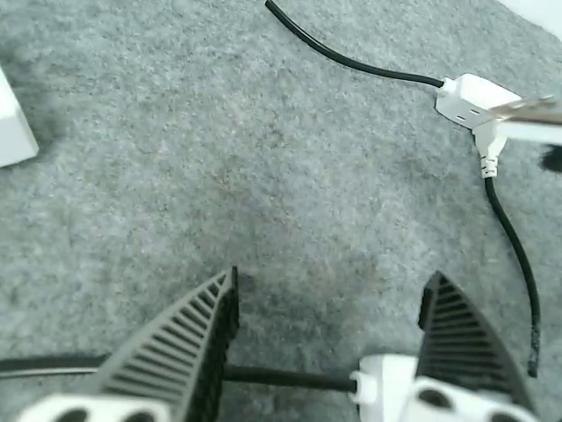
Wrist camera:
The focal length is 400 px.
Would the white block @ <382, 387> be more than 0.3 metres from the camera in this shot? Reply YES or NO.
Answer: NO
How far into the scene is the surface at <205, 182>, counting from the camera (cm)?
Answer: about 18.0 centimetres
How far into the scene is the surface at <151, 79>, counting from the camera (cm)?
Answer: about 18.8 centimetres
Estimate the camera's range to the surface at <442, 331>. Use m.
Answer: about 0.095 metres
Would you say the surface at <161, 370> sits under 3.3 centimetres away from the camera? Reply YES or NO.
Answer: NO
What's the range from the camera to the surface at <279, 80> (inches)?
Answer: about 8.8 inches
